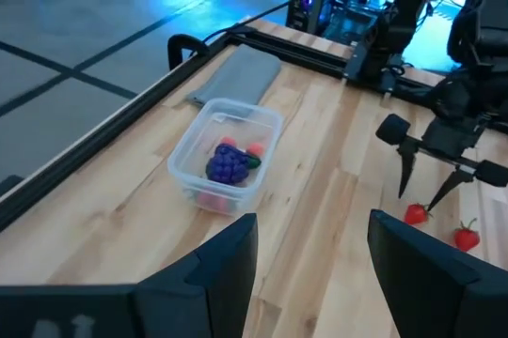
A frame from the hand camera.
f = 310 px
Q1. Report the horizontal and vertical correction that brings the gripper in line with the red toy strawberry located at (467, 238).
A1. Right 261 mm, then down 191 mm.

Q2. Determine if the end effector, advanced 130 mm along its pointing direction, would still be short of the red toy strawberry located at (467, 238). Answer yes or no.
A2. Yes.

